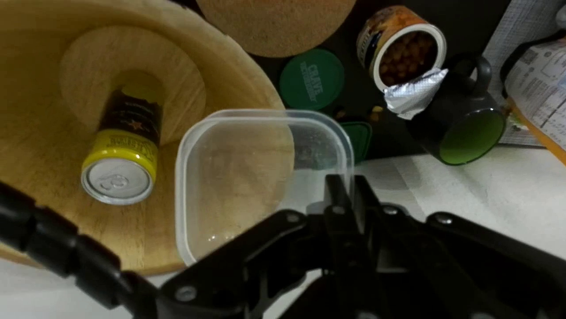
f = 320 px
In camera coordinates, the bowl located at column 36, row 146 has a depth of 0.344 meters.
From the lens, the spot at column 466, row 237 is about 0.109 meters away.
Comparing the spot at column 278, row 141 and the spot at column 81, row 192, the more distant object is the spot at column 81, row 192.
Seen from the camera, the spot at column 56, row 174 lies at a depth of 0.358 meters.
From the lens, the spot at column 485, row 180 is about 0.530 meters away.
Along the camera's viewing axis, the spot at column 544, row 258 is 0.099 meters out.
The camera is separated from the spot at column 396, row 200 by 0.496 meters.
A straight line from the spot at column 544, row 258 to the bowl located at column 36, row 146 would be 0.424 meters long.
